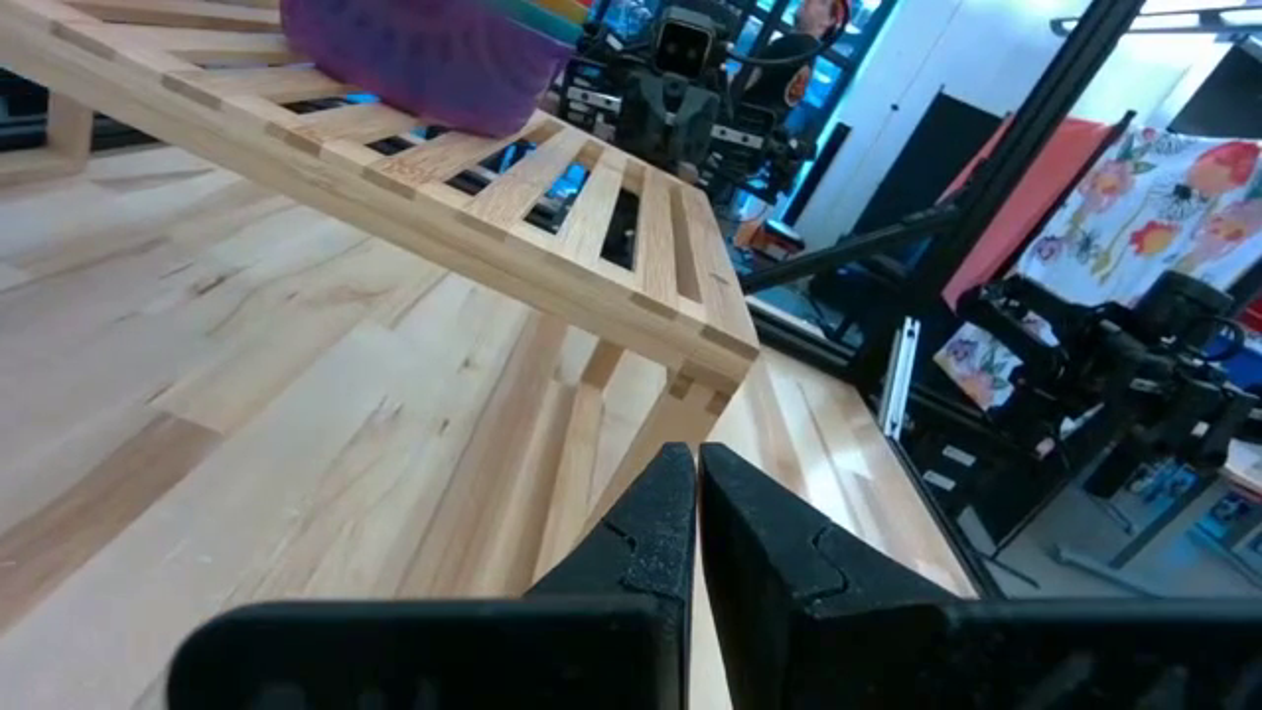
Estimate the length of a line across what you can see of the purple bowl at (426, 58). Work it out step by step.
Real span ~ 9.2 cm
Edge pixels: (318, 69), (562, 69)
Span in the image = 562 - 318 = 244 px
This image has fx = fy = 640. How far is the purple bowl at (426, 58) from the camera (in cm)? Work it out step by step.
Depth = focal length * real span / span in the image = 640 * 9.2 / 244 = 24.1 cm
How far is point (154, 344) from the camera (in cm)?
31.8
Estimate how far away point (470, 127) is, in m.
0.253
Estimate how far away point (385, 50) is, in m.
0.222
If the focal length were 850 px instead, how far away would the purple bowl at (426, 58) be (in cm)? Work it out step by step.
Depth = focal length * real span / span in the image = 850 * 9.2 / 244 = 32.0 cm
